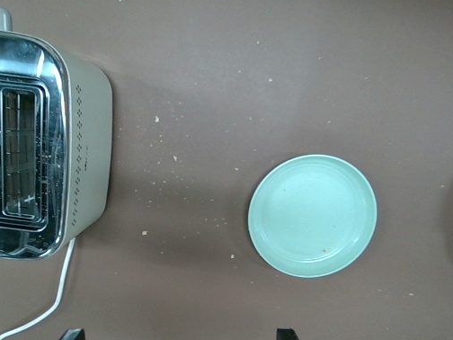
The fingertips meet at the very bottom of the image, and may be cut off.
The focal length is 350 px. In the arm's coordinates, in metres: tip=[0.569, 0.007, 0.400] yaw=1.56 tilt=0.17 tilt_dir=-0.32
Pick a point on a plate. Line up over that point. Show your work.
Plate: pixel (313, 210)
Where the gripper would land: (210, 182)
Gap right in the picture ≈ 0.163 m
Gap up in the picture ≈ -0.045 m
Picture right, in the arm's axes = (cos(yaw), sin(yaw)) = (cos(1.56), sin(1.56)) = (0.011, 1.000)
Picture up, in the arm's axes = (-sin(yaw), cos(yaw)) = (-1.000, 0.011)
Move = gap right × picture right + gap up × picture up = 0.163 × (0.011, 1.000) + (-0.045) × (-1.000, 0.011) = (0.047, 0.163) m
Target = tip + move = (0.569, 0.007) + (0.047, 0.163) = (0.616, 0.170) m
Length of the move = √(0.047² + 0.163²) = 0.170 m
Already lined up (within 0.02 m)? 0.170 ≥ 0.02, so no
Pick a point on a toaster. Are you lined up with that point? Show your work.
Toaster: pixel (19, 109)
Where the gripper would land: (210, 182)
Gap right in the picture ≈ -0.208 m
Gap up in the picture ≈ 0.114 m
Picture right, in the arm's axes = (cos(yaw), sin(yaw)) = (cos(1.56), sin(1.56)) = (0.011, 1.000)
Picture up, in the arm's axes = (-sin(yaw), cos(yaw)) = (-1.000, 0.011)
Move = gap right × picture right + gap up × picture up = -0.208 × (0.011, 1.000) + 0.114 × (-1.000, 0.011) = (-0.116, -0.207) m
Target = tip + move = (0.569, 0.007) + (-0.116, -0.207) = (0.453, -0.200) m
Length of the move = √((-0.116)² + (-0.207)²) = 0.237 m
Lined up (within 0.02 m)? 0.237 ≥ 0.02, so no
